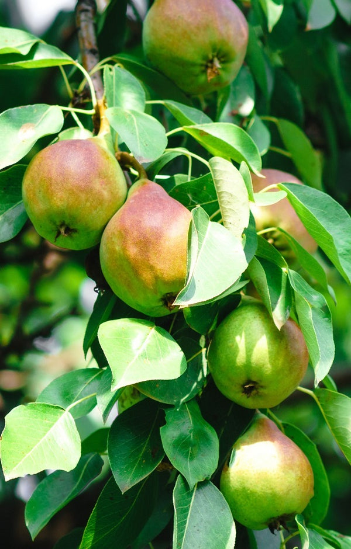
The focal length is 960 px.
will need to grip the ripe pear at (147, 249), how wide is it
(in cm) 5.6 cm
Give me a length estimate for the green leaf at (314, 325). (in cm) 7.2 cm
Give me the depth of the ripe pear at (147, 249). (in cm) 61.2 cm
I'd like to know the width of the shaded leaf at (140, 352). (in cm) 4.3 cm
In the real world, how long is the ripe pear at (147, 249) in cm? 8.6 cm
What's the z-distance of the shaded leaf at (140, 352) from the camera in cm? 59.6 cm
